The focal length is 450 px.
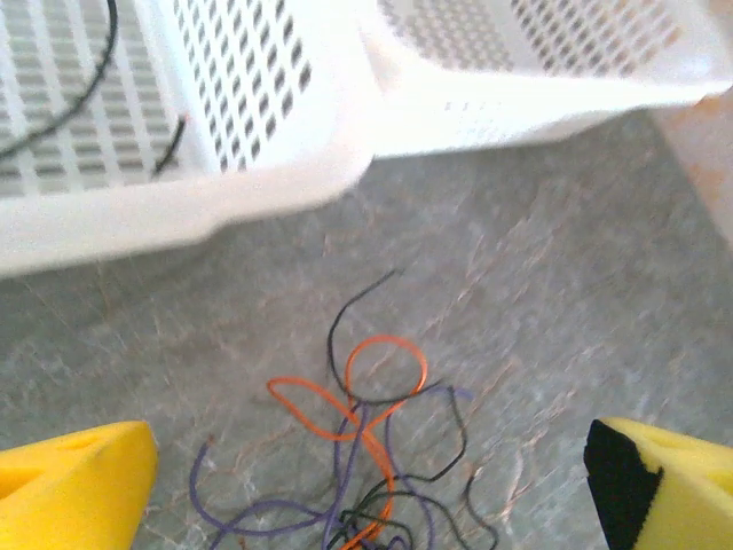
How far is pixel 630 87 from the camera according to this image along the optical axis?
8.21 inches

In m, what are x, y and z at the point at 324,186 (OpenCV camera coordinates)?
(-0.010, -0.025, 0.125)

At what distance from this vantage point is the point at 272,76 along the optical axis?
17.0 centimetres

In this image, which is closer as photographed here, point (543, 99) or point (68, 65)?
point (543, 99)

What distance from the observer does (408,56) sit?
0.511ft

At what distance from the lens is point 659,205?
378 mm

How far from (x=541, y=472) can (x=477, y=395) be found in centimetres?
5.4

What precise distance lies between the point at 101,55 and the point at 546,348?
291mm

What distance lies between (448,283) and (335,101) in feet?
0.482

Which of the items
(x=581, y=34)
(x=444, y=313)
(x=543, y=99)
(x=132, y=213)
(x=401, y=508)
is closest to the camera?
(x=132, y=213)

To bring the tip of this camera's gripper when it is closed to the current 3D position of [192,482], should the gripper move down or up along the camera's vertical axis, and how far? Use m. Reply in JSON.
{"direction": "down", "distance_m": 0.047}

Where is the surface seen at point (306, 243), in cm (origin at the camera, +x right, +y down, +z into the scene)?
(-2.8, -1.7, 23.5)

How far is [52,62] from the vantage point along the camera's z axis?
0.686 ft

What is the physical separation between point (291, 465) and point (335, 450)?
0.021m

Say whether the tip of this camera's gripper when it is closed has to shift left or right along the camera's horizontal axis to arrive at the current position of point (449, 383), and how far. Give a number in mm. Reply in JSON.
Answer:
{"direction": "right", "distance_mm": 46}

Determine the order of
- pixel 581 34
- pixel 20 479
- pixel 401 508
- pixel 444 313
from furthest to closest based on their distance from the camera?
pixel 581 34, pixel 444 313, pixel 401 508, pixel 20 479

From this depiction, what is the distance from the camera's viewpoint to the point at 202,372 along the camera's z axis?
194 millimetres

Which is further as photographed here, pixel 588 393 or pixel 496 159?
pixel 496 159

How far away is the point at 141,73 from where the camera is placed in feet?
0.738

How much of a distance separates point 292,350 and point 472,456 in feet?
0.352

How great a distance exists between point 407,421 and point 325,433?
1.70 inches

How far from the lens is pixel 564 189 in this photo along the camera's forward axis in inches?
13.19

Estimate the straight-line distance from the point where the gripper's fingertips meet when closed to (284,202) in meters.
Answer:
0.064

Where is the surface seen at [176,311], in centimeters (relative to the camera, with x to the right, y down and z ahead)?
(-8.1, 1.5, 19.8)

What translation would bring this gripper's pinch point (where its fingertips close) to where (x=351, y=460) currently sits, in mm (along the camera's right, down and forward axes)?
(-6, 49, 111)

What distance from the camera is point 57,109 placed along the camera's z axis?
0.202 m
